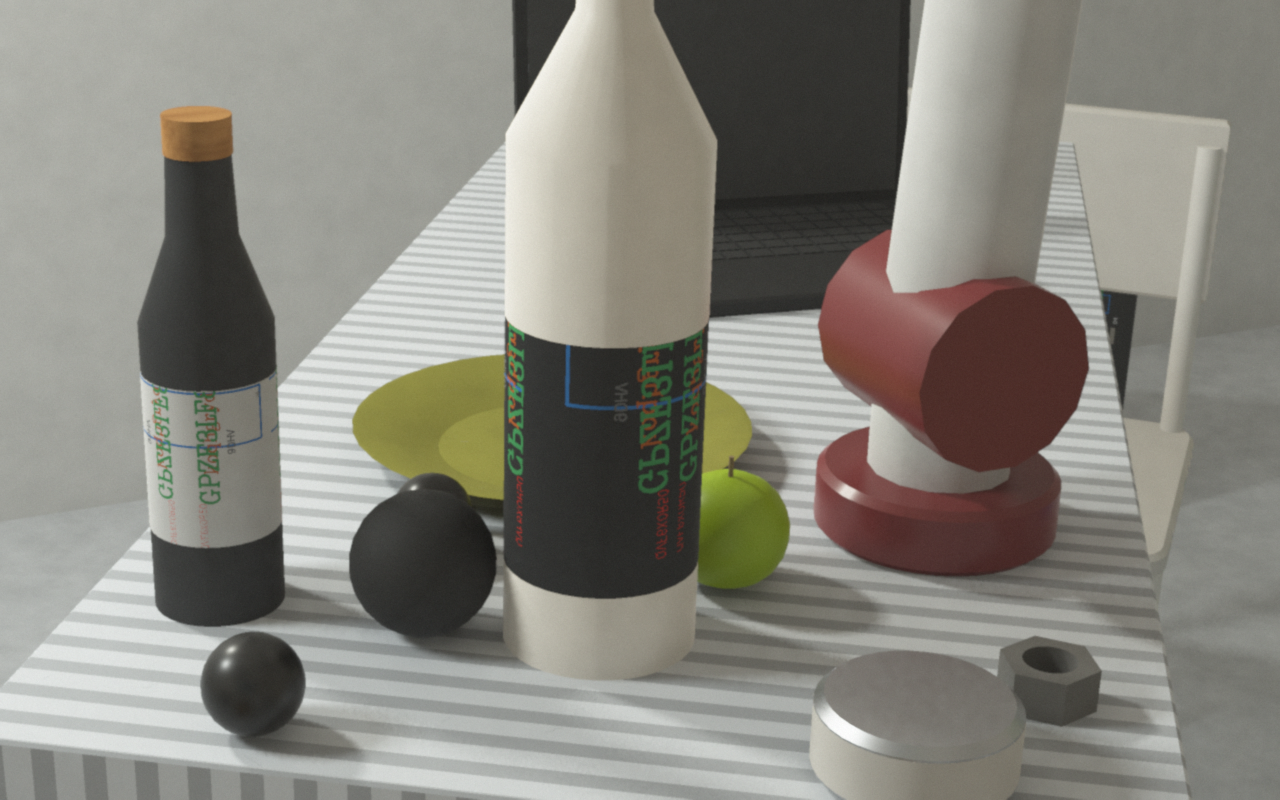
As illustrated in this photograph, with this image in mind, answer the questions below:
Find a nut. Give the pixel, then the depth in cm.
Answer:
(1051, 679), 85.3 cm

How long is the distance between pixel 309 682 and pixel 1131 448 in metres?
1.734

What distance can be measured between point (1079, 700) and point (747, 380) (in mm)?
420

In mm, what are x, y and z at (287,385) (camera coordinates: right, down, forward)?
(-211, -9, 1203)

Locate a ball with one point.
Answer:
[422,563]

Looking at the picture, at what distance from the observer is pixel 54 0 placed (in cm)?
298.1

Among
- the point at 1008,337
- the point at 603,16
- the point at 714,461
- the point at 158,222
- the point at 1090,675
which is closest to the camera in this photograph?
the point at 603,16

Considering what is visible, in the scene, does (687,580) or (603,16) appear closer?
(603,16)

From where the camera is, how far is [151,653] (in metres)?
0.892

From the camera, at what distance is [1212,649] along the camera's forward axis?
2941mm

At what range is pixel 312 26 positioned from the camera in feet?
10.392

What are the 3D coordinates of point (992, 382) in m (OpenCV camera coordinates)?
(0.168, -0.008, 0.960)

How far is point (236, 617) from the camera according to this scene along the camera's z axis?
91.8 centimetres

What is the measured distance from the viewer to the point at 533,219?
2.684 feet

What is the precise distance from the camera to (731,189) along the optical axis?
1542 mm

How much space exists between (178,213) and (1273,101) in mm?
3611

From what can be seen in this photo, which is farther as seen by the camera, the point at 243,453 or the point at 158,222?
the point at 158,222

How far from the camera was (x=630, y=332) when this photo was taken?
2.703ft

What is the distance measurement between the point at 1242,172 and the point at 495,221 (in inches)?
116.00
